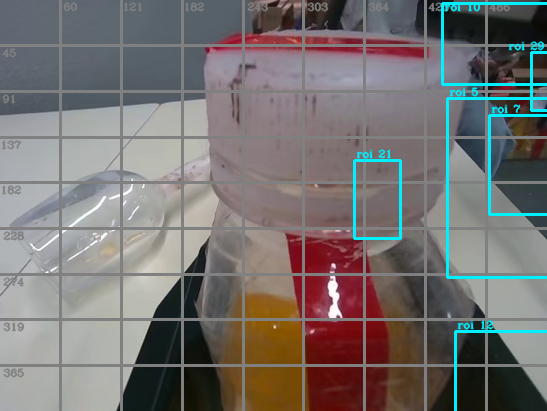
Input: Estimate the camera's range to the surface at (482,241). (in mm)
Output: 241 millimeters
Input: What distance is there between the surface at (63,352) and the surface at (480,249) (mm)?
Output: 277 millimeters
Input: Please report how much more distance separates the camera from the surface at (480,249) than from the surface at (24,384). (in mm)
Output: 51 millimeters
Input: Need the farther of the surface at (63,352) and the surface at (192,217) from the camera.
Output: the surface at (192,217)
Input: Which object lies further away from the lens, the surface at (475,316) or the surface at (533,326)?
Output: the surface at (533,326)
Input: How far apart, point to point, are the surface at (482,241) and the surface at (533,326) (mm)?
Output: 69 millimeters
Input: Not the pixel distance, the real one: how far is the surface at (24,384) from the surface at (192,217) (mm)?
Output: 154 millimeters
